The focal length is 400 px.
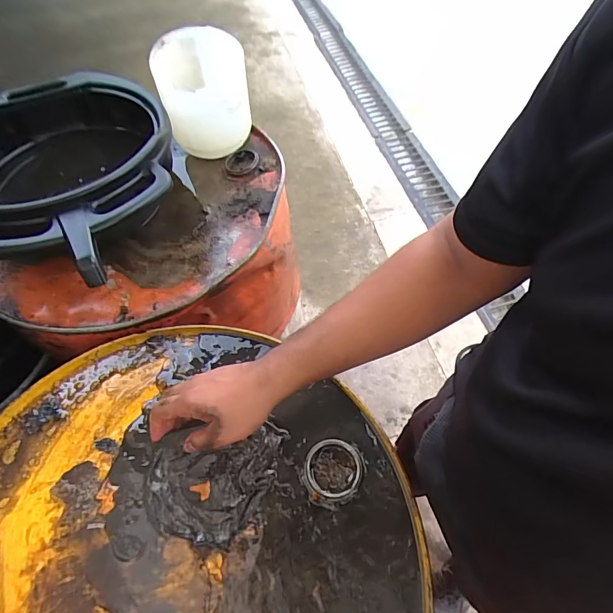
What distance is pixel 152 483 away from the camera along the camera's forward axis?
19.13 inches

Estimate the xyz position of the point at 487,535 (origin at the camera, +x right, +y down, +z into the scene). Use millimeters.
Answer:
(153, 194, 339)

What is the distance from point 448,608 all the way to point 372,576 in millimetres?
834

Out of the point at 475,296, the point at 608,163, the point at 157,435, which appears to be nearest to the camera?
the point at 608,163

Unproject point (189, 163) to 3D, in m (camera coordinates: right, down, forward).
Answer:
(-0.238, -0.290, 0.810)

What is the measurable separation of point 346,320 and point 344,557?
262 mm

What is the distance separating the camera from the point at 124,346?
57.9 cm

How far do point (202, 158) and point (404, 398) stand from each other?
1.026 m

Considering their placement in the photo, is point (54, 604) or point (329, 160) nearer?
point (54, 604)

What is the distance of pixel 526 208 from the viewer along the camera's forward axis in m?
0.276

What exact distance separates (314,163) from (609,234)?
2.039m

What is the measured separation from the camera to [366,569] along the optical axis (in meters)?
0.433

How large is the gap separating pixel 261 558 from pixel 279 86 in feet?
8.858

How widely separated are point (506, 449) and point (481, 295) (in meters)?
0.154

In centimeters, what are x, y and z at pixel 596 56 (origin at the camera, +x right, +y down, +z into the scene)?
(15.0, -12.9, 20.7)

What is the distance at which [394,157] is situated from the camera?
2.225 m

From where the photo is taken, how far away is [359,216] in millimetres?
1906

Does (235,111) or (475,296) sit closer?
(475,296)

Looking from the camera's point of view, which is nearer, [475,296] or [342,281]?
[475,296]

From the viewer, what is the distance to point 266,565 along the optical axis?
43.3 cm

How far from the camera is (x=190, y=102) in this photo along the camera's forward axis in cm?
69.4

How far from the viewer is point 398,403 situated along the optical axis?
4.596 ft

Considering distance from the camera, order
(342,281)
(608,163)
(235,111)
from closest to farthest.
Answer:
1. (608,163)
2. (235,111)
3. (342,281)
